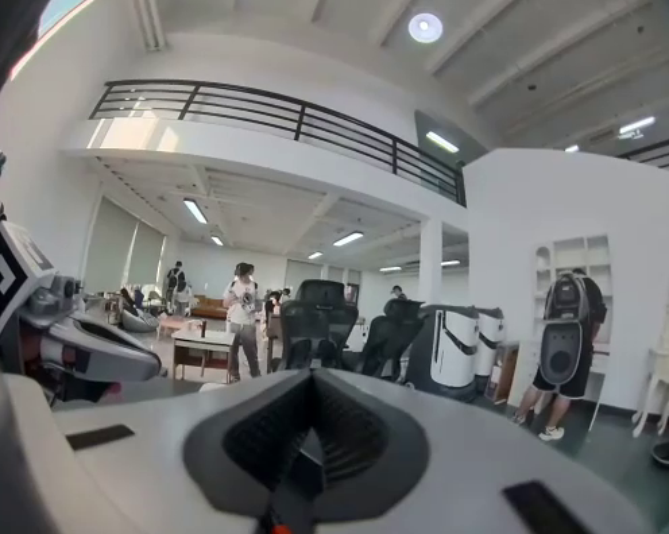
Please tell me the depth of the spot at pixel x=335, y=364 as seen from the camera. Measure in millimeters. 1351 mm from the camera.
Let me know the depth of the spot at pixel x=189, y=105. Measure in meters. Close to 1.731 m.
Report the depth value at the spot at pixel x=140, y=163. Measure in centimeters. Its depth is about 191.3 cm.
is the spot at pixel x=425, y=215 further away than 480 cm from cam no
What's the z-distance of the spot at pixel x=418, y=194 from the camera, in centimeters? Depth: 270.8 cm.
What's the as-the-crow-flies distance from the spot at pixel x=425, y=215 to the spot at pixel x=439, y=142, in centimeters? Roughly 330.7 cm.
